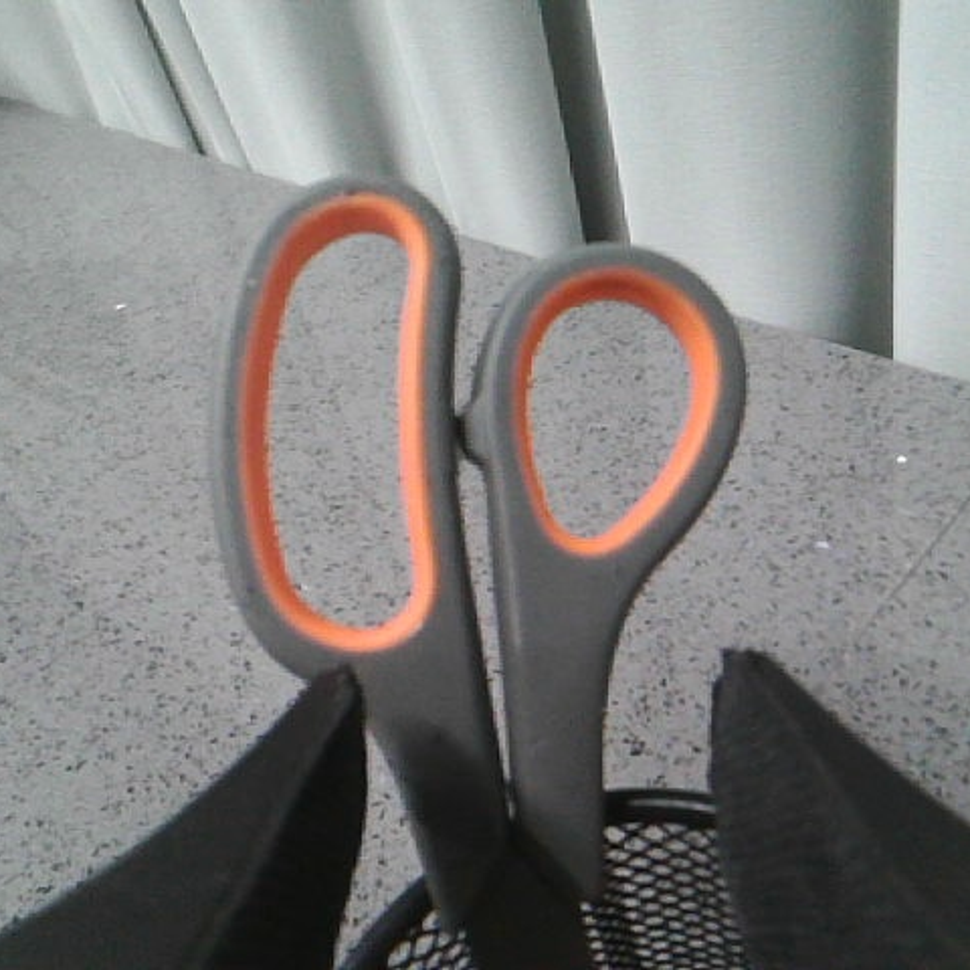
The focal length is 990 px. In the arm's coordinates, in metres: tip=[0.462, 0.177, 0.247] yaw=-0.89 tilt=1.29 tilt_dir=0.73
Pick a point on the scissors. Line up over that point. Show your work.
Scissors: at (518, 847)
Going straight down, the gripper lands at: (586, 855)
Offset right in the picture ≈ -0.009 m
Offset up in the picture ≈ 0.001 m
Picture right, in the arm's axes = (cos(yaw), sin(yaw)) = (cos(-0.89), sin(-0.89)) = (0.629, -0.777)
Picture up, in the arm's axes = (-sin(yaw), cos(yaw)) = (0.777, 0.629)
Move = offset right × picture right + offset up × picture up = -0.009 × (0.629, -0.777) + 0.001 × (0.777, 0.629) = (-0.005, 0.008) m
Goal = tip + move = (0.462, 0.177) + (-0.005, 0.008) = (0.457, 0.185) m
Distance to move = √((-0.005)² + 0.008²) = 0.009 m
Lined up before moving (within 0.02 m)? 0.009 < 0.02, so yes
